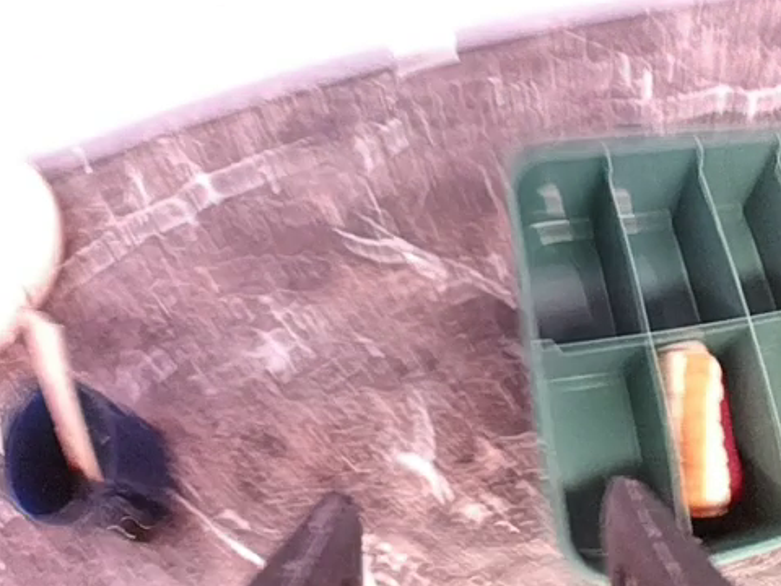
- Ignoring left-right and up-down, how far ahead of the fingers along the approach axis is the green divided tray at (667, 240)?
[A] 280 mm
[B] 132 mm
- [A]
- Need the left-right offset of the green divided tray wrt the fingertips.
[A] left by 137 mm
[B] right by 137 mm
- [B]
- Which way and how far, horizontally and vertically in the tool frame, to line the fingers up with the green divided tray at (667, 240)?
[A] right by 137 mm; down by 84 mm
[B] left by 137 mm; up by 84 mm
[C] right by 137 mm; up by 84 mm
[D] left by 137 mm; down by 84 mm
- [A]
